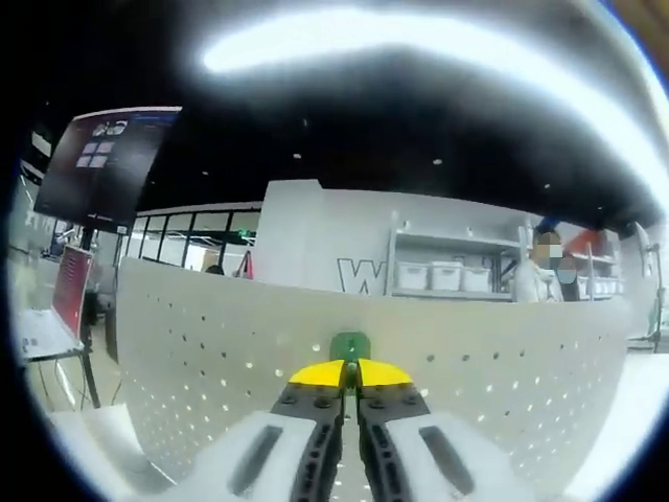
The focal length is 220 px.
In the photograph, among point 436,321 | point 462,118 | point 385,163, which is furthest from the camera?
point 385,163

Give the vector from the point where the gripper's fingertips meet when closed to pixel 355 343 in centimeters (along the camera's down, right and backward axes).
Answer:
(0.3, -0.6, -1.3)

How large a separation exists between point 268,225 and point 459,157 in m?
2.54

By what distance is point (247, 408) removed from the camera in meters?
0.13

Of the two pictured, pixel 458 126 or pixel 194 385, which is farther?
pixel 458 126

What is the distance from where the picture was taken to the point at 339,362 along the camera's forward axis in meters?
0.12

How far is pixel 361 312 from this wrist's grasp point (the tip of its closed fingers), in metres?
0.02

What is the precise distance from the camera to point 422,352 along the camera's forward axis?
12.6cm

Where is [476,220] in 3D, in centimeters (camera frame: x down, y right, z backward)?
(-49.5, 174.4, -261.1)

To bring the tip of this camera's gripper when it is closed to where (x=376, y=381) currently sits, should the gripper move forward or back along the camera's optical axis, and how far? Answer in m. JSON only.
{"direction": "back", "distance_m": 0.030}

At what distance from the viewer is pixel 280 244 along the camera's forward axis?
2.73 m

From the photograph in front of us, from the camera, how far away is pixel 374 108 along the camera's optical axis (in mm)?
1748

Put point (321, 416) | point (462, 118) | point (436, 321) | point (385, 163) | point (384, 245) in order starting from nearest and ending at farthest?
point (321, 416) < point (436, 321) < point (462, 118) < point (385, 163) < point (384, 245)

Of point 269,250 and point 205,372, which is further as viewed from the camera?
point 269,250

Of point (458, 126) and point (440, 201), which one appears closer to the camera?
point (458, 126)

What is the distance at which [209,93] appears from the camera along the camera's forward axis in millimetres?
1496

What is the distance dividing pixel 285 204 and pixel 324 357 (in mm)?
2942

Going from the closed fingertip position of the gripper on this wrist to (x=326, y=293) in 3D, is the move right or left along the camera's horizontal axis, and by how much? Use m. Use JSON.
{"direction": "left", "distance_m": 0.025}

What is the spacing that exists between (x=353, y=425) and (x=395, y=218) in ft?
6.90

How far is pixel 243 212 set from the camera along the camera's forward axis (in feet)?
11.96

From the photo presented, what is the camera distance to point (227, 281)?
15.4 cm

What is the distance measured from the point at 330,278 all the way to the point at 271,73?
236.0cm

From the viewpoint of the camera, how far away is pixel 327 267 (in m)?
2.70

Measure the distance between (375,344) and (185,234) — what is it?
5077 mm

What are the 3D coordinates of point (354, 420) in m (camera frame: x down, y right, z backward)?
(0.133, 0.006, -0.143)

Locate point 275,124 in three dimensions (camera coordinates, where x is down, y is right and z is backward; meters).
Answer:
(-1.453, -0.794, -2.034)

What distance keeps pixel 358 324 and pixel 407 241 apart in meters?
2.22
